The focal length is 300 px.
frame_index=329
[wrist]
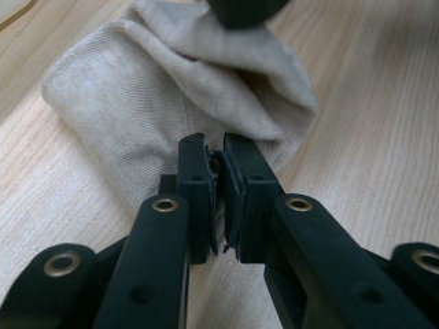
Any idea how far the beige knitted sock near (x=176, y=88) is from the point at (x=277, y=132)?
0.04 metres
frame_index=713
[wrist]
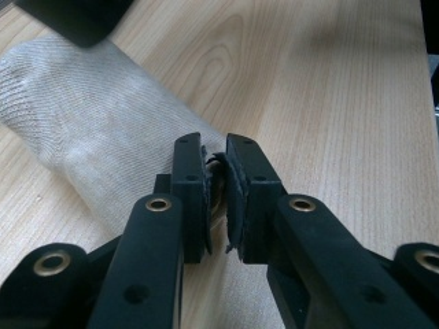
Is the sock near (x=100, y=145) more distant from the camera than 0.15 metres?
no
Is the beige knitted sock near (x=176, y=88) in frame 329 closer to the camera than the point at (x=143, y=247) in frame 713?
no
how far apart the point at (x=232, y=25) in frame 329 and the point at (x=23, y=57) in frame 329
0.12 metres
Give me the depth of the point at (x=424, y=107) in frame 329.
0.15 metres
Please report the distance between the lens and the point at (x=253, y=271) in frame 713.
0.11 metres
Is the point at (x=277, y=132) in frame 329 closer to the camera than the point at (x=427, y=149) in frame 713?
yes
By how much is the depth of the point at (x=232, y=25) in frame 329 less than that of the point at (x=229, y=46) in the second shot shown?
0.12 metres
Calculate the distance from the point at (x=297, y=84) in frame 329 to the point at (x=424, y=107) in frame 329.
0.09 metres
